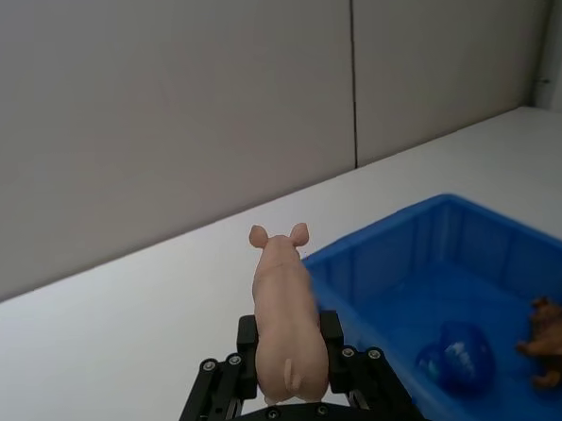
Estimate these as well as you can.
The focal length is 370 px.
The spot at pixel <434, 415> is at a depth of 182 millimetres.
From the viewpoint of this photo, the spot at pixel <199, 292> is 372 millimetres away.
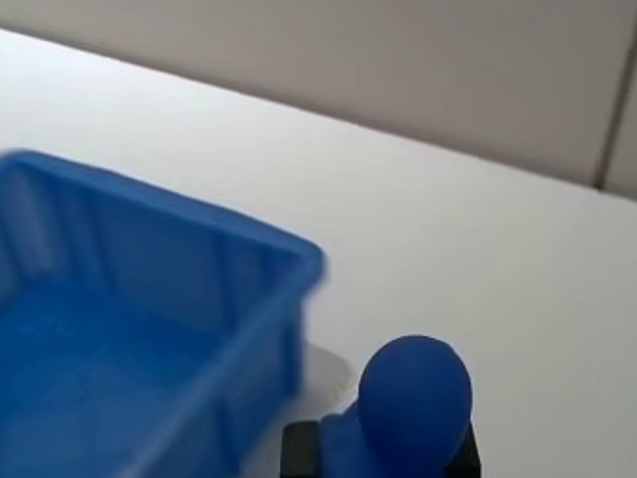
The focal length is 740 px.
The spot at pixel <230, 96> is at a depth of 562 millimetres.
From the viewpoint of this photo, the spot at pixel <434, 139> is 517 millimetres away.
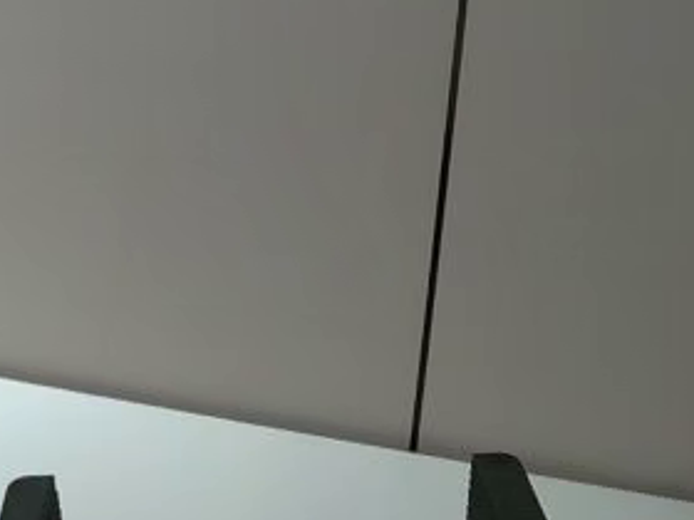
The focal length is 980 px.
The spot at pixel <665, 273> is at a depth of 514 millimetres.
From the viewpoint of this photo, the spot at pixel <276, 303> is 564 millimetres away.
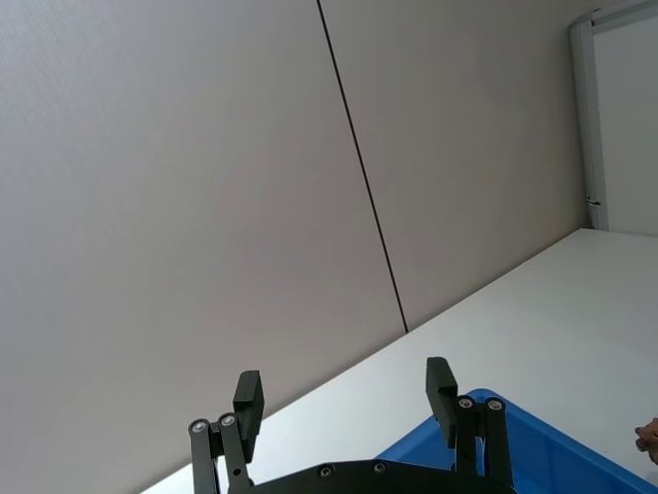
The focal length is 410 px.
The spot at pixel <623, 344> is at a depth of 455 millimetres.
From the viewpoint of this photo, the spot at pixel <377, 312> is 578 millimetres away.
